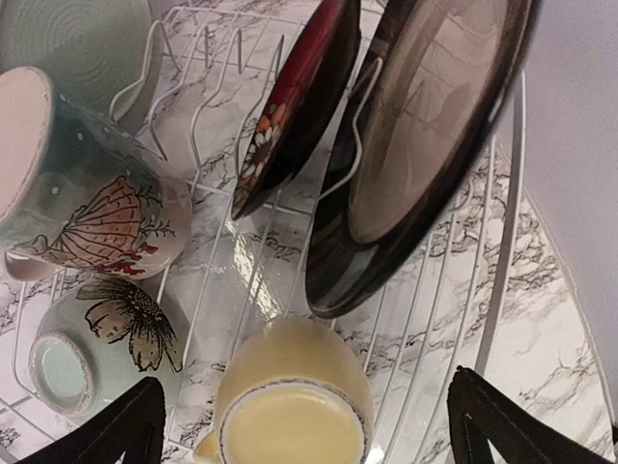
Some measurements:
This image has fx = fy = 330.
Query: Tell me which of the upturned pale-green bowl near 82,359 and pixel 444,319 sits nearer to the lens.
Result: upturned pale-green bowl near 82,359
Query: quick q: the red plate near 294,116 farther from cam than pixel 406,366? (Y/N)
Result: N
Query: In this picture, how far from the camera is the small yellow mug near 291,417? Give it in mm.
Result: 105
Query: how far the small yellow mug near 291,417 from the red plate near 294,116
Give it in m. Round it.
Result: 0.11
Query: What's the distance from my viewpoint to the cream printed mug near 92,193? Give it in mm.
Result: 118
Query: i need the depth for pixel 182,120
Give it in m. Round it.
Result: 0.27
